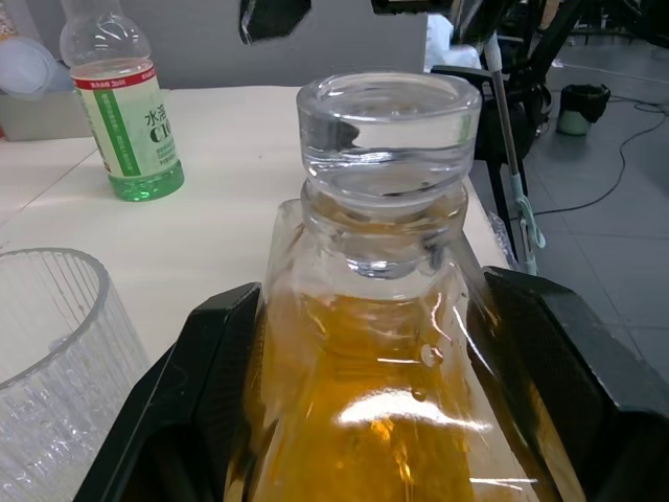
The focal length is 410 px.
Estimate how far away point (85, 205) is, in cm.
35.0
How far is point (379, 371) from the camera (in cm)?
8.5
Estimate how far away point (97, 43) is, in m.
0.29
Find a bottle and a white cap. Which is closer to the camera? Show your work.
Bottle: at (106, 51), depth ≈ 29.7 cm
White cap: at (28, 67), depth ≈ 42.7 cm
Depths: 29.7 < 42.7
Answer: bottle
